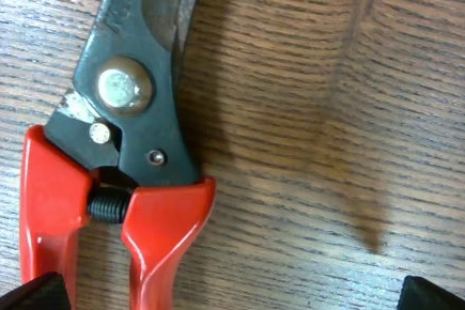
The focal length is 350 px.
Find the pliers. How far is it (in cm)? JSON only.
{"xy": [110, 171], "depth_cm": 9.2}
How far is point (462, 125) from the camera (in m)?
0.092
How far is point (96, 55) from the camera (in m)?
0.077
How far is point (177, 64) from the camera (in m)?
0.081
